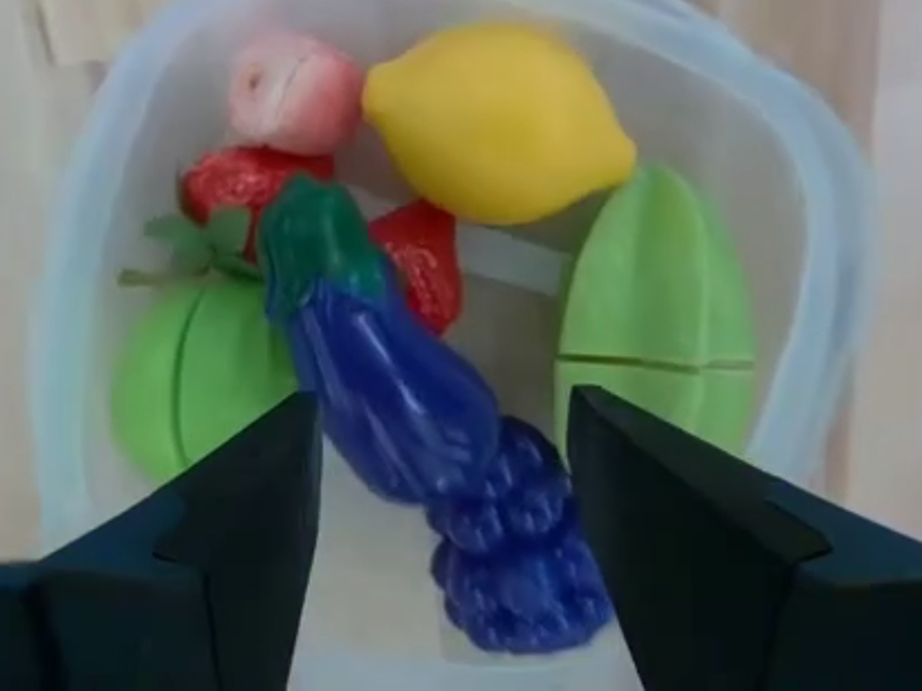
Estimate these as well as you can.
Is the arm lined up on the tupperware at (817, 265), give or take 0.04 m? nope
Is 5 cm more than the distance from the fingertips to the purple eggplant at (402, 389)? yep
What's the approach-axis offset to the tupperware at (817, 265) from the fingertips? 5.4 cm
